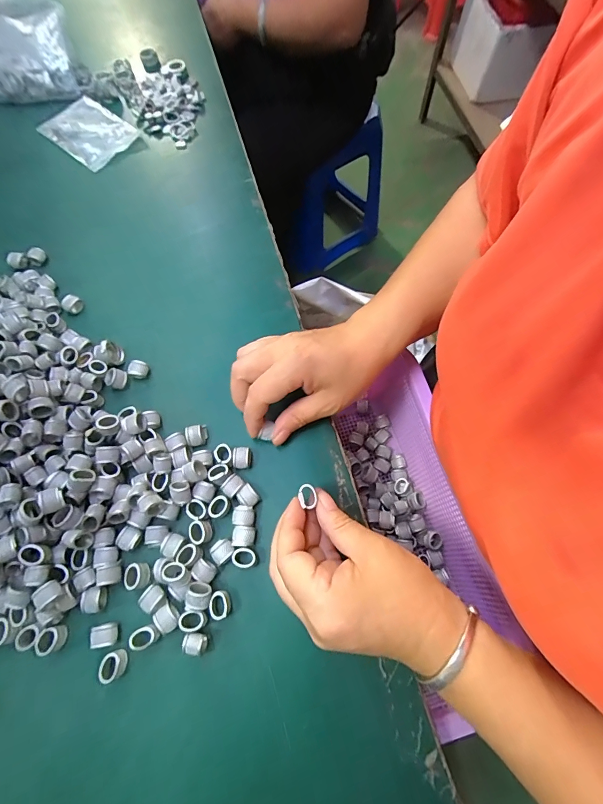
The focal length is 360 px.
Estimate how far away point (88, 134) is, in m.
0.435
